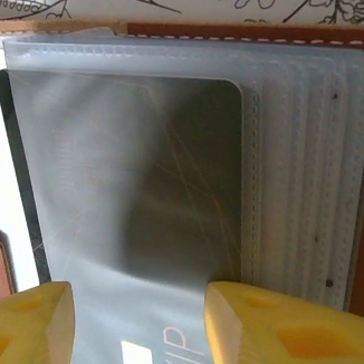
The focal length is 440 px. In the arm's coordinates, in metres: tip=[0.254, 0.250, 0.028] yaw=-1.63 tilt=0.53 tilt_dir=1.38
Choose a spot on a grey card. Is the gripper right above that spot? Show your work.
Grey card: at (124, 190)
Going straight down, the gripper lands at: (156, 284)
Gap right in the picture ≈ -0.006 m
Gap up in the picture ≈ 0.024 m
Picture right, in the arm's axes = (cos(yaw), sin(yaw)) = (cos(-1.63), sin(-1.63)) = (-0.059, -0.998)
Picture up, in the arm's axes = (-sin(yaw), cos(yaw)) = (0.998, -0.059)
Move = gap right × picture right + gap up × picture up = -0.006 × (-0.059, -0.998) + 0.024 × (0.998, -0.059) = (0.024, 0.005) m
Goal = tip + move = (0.254, 0.250) + (0.024, 0.005) = (0.278, 0.255) m
Length of the move = √(0.024² + 0.005²) = 0.025 m
Lined up (within 0.02 m)? 0.025 ≥ 0.02, so no
